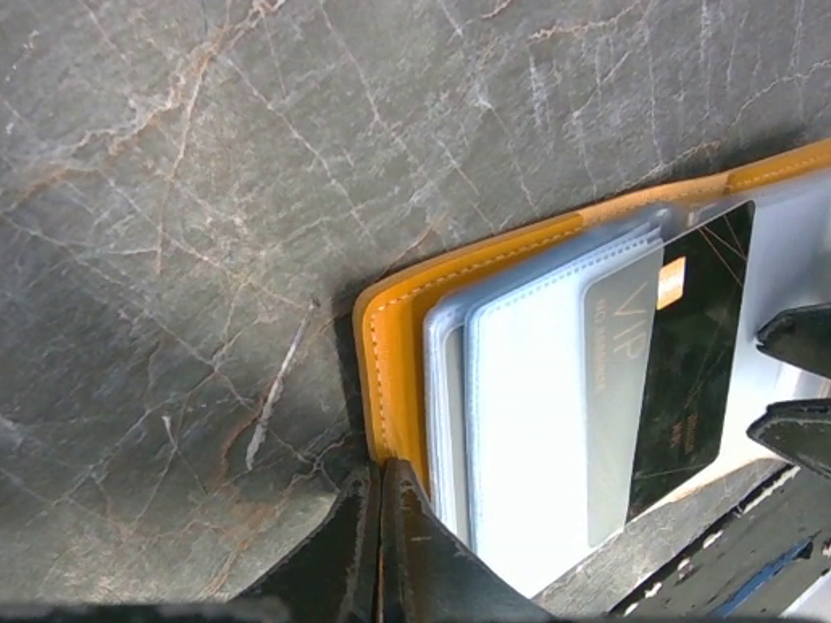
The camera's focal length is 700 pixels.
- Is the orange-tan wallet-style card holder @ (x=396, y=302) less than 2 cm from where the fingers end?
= No.
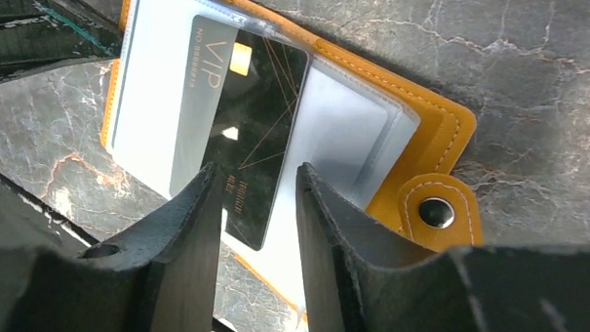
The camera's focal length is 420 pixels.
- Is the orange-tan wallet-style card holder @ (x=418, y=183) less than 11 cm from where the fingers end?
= Yes.
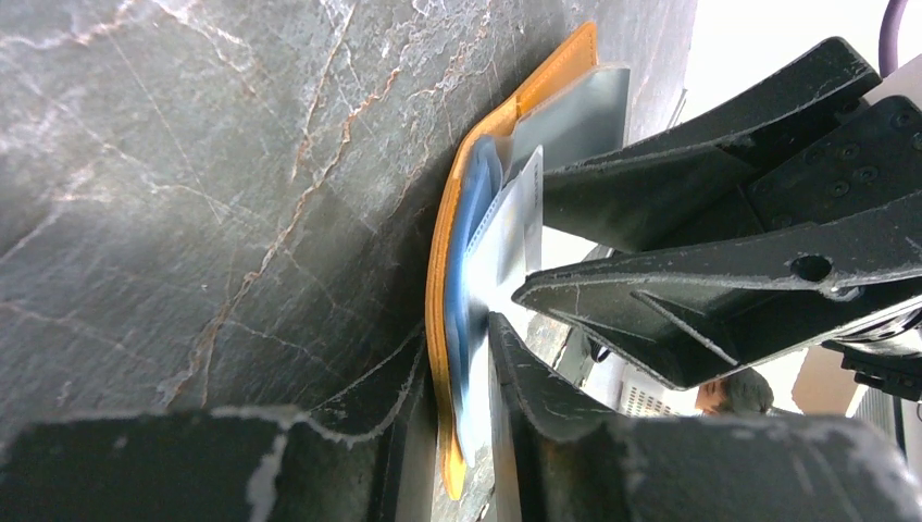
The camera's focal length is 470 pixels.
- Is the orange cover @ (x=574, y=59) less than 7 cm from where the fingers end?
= No.
